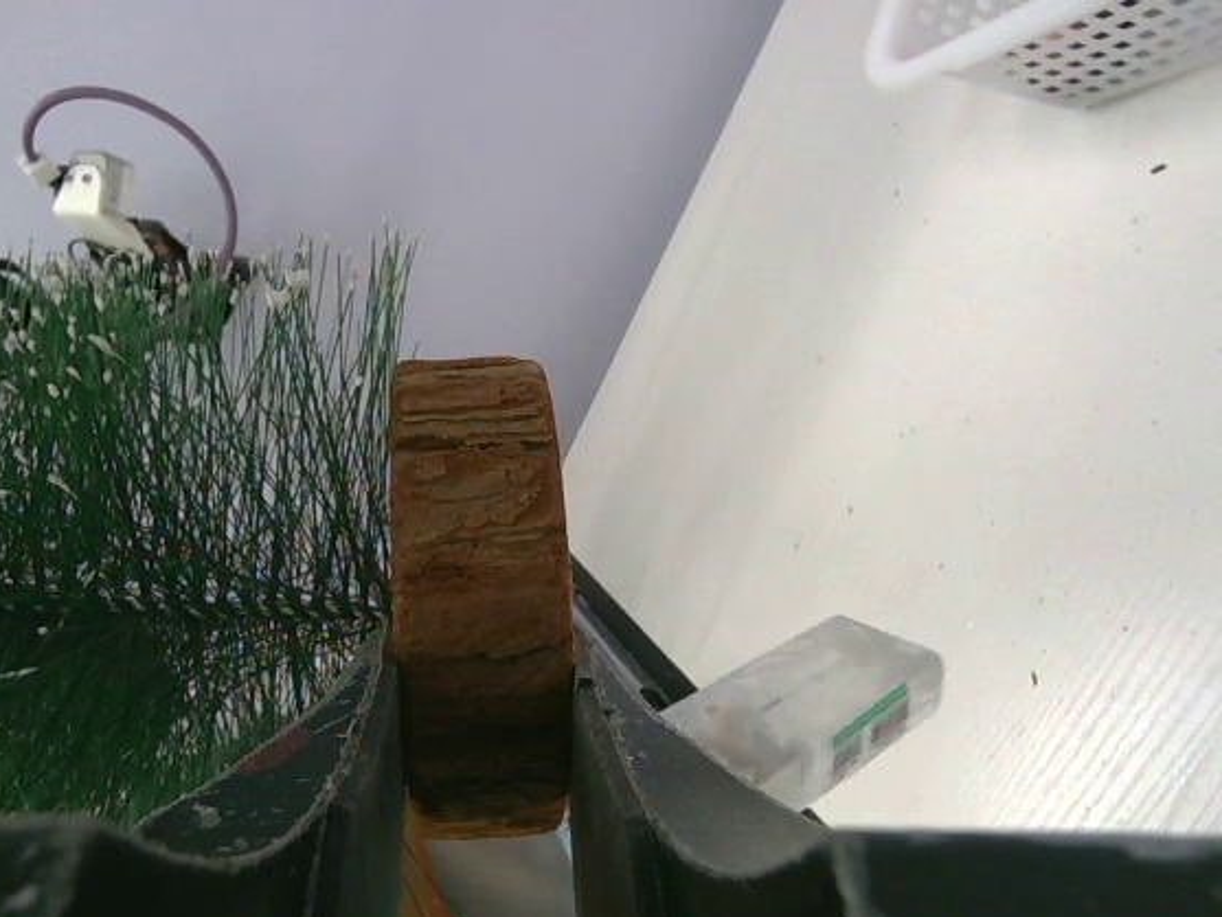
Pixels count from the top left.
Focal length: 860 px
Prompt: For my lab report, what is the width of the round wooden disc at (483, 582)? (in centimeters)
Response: ~2.6 cm

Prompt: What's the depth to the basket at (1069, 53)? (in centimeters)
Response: ~37.2 cm

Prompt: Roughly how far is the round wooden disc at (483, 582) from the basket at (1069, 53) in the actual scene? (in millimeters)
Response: ~410 mm

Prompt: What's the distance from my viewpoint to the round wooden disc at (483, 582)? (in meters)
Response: ~0.125 m

